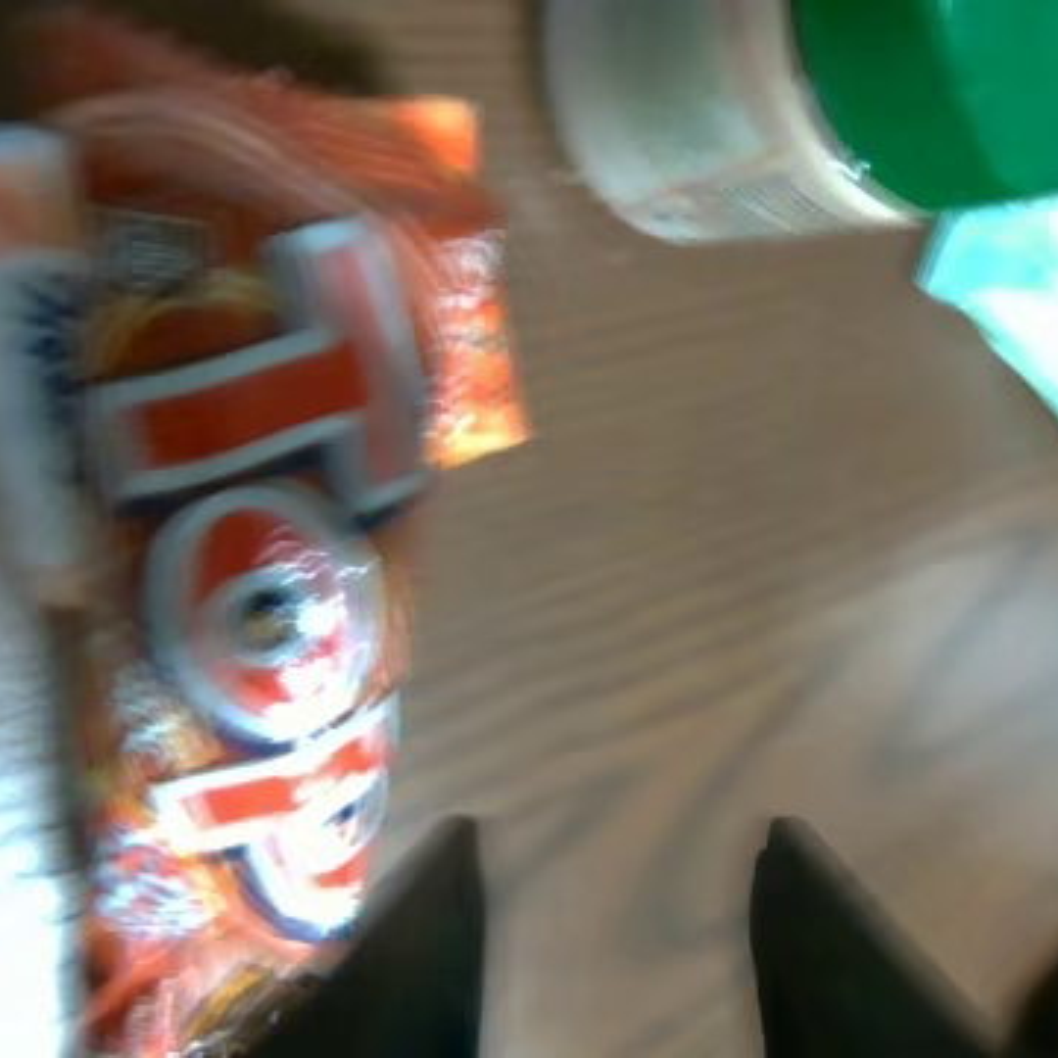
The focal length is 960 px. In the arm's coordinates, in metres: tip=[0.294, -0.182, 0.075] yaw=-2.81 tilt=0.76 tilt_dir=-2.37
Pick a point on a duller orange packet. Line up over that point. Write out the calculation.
Duller orange packet: pixel (298, 339)
Going straight down, the gripper lands at: (377, 730)
Offset right in the picture ≈ -0.013 m
Offset up in the picture ≈ 0.052 m
Picture right, in the arm's axes = (cos(yaw), sin(yaw)) = (cos(-2.81), sin(-2.81)) = (-0.946, -0.326)
Picture up, in the arm's axes = (-sin(yaw), cos(yaw)) = (0.326, -0.946)
Move = offset right * picture right + offset up * picture up = -0.013 * (-0.946, -0.326) + 0.052 * (0.326, -0.946) = (0.029, -0.045) m
Goal = tip + move = (0.294, -0.182) + (0.029, -0.045) = (0.323, -0.227) m
Distance to move = sqrt(0.029^2 + (-0.045)^2) = 0.054 m
Lined up to begin with (within 0.02 m)? 0.054 >= 0.02, so no
